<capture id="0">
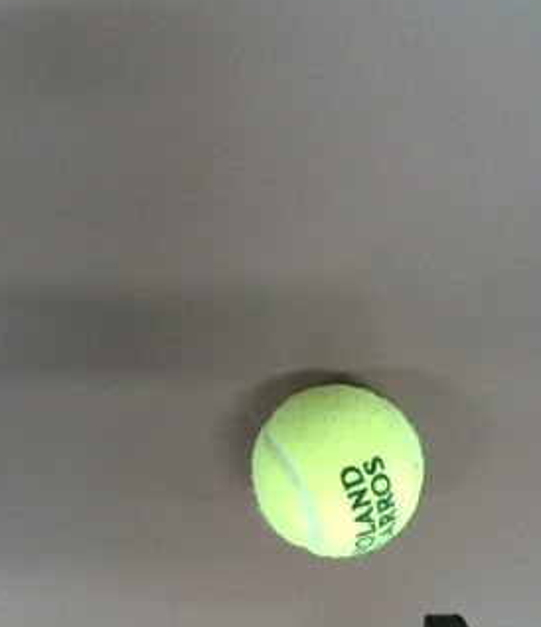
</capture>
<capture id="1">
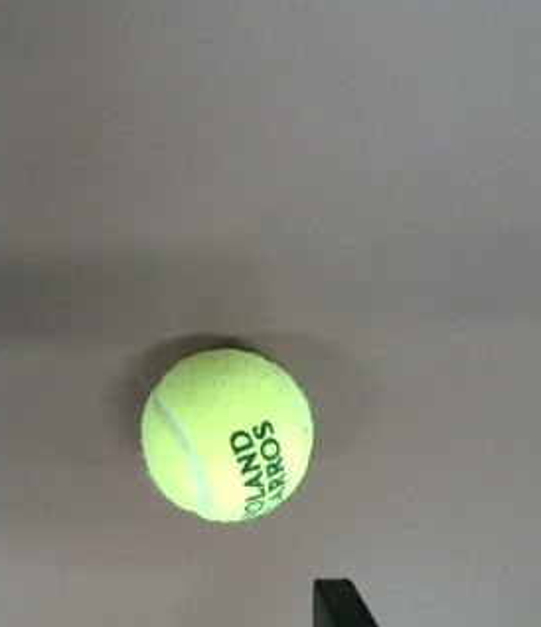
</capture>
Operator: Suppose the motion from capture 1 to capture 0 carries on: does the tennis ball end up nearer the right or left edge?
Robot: Right.
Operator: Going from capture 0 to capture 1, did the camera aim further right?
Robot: Yes.
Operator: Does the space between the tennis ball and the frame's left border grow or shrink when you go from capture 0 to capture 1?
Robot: Shrink.
